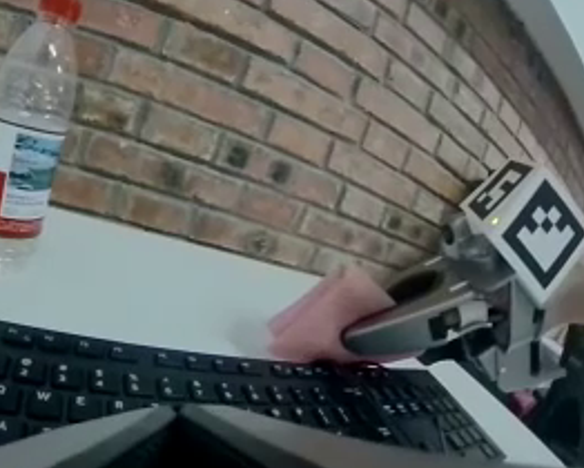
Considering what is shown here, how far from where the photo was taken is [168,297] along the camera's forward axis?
1.028 ft

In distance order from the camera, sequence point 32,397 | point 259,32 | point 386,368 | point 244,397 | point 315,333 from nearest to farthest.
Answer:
point 32,397
point 244,397
point 315,333
point 386,368
point 259,32

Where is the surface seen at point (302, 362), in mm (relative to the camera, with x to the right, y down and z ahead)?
(12, 104, 273)

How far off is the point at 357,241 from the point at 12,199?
59.6cm

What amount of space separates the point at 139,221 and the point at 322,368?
0.33m

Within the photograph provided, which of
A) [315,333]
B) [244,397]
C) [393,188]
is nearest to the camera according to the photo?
[244,397]

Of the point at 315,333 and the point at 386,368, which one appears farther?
the point at 386,368

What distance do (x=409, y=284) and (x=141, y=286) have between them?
250 millimetres

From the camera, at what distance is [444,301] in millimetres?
246

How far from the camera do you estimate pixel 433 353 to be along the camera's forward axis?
30.0 cm

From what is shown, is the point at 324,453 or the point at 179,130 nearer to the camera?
the point at 324,453

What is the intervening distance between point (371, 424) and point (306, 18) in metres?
0.52

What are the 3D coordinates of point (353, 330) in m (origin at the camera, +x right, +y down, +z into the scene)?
(0.050, 0.075, 0.269)

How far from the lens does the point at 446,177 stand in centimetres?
75.5

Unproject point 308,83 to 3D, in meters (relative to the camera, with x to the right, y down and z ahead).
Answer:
(0.034, -0.230, 0.516)

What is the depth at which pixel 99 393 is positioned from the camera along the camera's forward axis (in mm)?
136

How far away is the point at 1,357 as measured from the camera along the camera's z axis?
0.372 feet

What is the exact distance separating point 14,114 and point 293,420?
27.8cm

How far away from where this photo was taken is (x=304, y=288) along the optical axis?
21.65 inches

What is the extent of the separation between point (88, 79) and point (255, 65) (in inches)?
9.23

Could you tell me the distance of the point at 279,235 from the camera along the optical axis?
58.4 centimetres

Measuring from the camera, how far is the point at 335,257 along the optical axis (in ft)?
2.19

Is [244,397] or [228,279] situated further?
[228,279]
